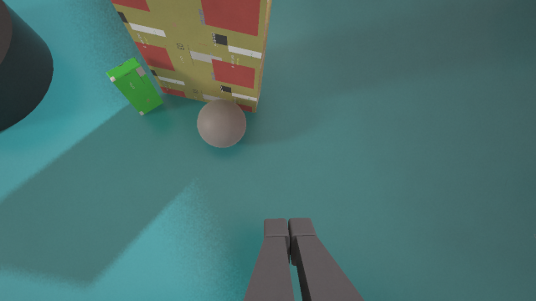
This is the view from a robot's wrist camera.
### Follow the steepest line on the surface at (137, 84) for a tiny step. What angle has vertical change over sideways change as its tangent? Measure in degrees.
90 degrees

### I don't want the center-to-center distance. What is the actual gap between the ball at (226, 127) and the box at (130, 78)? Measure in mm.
40 mm

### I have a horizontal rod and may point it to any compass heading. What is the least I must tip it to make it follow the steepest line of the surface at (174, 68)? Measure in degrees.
90 degrees

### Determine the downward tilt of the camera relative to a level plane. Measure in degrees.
73 degrees

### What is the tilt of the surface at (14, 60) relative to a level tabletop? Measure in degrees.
90 degrees

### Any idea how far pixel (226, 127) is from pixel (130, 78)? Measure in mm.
76 mm

